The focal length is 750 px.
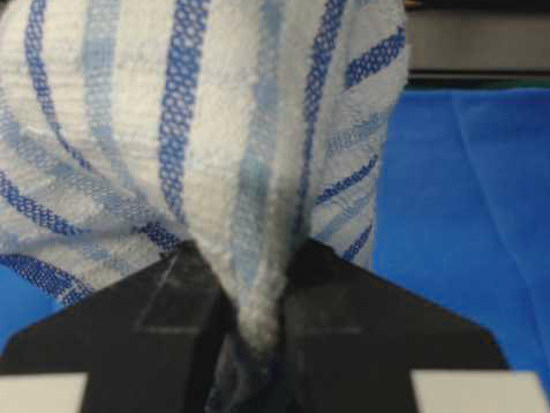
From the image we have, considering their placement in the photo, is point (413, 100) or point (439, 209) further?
point (413, 100)

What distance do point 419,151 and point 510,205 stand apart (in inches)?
2.99

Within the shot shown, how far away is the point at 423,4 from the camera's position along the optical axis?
2.381 feet

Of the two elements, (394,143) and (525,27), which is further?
(525,27)

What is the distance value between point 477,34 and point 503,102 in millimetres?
125

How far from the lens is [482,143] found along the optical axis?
1.815 ft

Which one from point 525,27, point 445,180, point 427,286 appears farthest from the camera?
point 525,27

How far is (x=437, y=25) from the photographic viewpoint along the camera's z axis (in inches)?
27.33

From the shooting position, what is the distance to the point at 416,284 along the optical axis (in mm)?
455

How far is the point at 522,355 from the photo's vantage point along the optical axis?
1.386ft

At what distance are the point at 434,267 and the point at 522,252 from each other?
61 mm

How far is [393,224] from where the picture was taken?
49.0cm

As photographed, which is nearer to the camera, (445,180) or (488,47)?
(445,180)

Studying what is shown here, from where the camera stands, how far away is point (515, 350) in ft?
1.39

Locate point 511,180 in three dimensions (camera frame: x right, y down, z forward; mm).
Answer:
(164, -18, 526)

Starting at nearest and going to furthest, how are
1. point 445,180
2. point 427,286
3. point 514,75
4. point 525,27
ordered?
point 427,286 → point 445,180 → point 514,75 → point 525,27

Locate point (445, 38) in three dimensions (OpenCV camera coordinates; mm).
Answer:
(153, -151, 679)

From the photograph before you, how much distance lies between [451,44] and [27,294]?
43.0 centimetres

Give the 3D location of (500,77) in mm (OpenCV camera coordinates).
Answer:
(180, -103, 603)

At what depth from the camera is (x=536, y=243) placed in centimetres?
48.4

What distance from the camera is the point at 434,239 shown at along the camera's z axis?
1.584 feet

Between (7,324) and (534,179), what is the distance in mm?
359

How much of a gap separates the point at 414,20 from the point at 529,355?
1.243 ft
